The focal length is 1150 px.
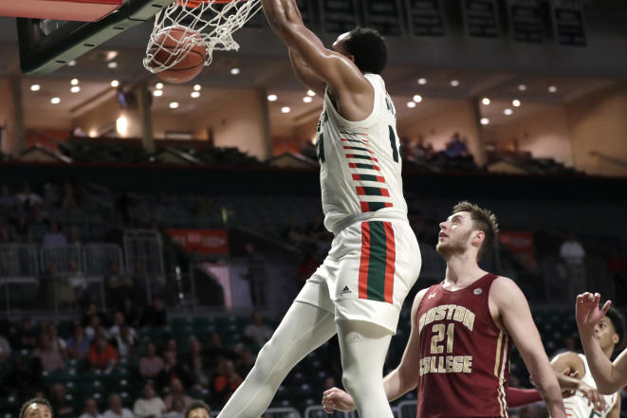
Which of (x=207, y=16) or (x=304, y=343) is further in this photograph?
(x=207, y=16)

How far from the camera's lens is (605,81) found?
33469 mm

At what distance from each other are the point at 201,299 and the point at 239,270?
1.18 meters

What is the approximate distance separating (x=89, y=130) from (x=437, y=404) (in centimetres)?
2764

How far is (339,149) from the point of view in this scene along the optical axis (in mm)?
5463

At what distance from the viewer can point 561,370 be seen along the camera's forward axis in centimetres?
766

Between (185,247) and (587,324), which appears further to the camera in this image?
(185,247)

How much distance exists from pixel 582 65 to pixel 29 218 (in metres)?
16.5

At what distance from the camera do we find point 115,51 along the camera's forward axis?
91.3ft

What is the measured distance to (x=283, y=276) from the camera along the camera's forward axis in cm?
2523

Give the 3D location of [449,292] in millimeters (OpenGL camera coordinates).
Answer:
(659, -406, -5611)

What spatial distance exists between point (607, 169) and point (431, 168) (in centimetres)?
696

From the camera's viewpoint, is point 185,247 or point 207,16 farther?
point 185,247

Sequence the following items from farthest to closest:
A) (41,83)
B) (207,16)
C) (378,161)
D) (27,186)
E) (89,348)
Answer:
1. (41,83)
2. (27,186)
3. (89,348)
4. (207,16)
5. (378,161)

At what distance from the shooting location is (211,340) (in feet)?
64.5

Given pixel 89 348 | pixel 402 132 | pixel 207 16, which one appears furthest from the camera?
pixel 402 132

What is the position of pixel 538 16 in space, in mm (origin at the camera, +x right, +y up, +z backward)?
(5928, 5079, -30564)

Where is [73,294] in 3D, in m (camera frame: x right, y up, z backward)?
(-4.30, -1.53, -20.56)

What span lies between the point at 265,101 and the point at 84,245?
1083cm

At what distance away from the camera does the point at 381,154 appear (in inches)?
216

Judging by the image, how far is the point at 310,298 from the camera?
5486 mm

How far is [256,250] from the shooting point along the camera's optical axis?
1018 inches

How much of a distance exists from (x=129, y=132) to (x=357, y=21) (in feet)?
23.5
